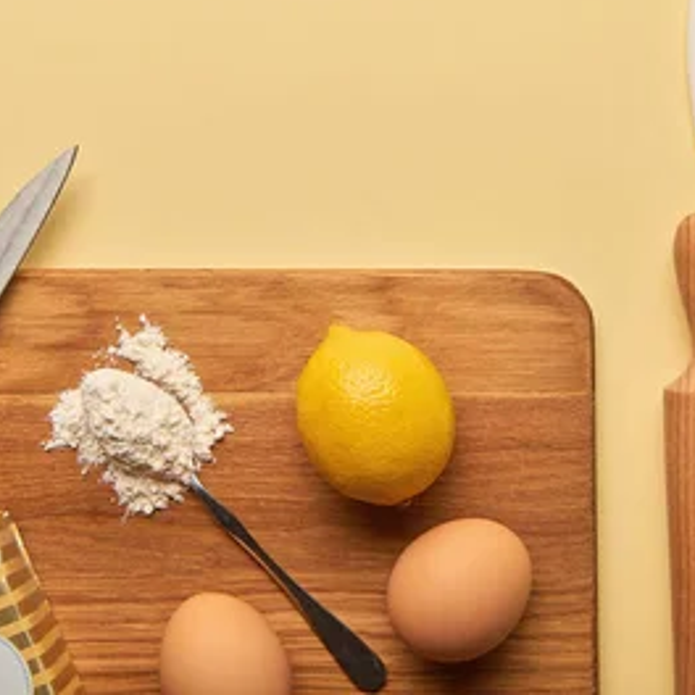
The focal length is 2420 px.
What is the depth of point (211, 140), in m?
0.941
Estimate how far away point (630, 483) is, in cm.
93.5
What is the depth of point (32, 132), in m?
0.941
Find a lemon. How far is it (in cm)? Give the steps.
Position in the image: (375, 417)
Edge pixels: (335, 327), (409, 498)
Size in the image = √((409 - 335)² + (498 - 327)²) = 186 px
True size ≈ 6.6 cm
Distance = focal length · true size / size in the image = 2420 · 6.6 / 186 = 85.9 cm
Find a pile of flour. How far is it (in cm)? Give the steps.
Position in the image: (140, 419)
Edge pixels: (122, 327), (154, 512)
Size in the image = √((154 - 122)² + (512 - 327)²) = 188 px
True size ≈ 7.0 cm
Distance = focal length · true size / size in the image = 2420 · 7.0 / 188 = 90.1 cm
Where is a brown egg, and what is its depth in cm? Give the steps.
Position in the image: (459, 591)
Edge pixels: (406, 643), (517, 535)
Size in the image = √((517 - 406)² + (643 - 535)²) = 155 px
True size ≈ 5.5 cm
Distance = focal length · true size / size in the image = 2420 · 5.5 / 155 = 85.9 cm
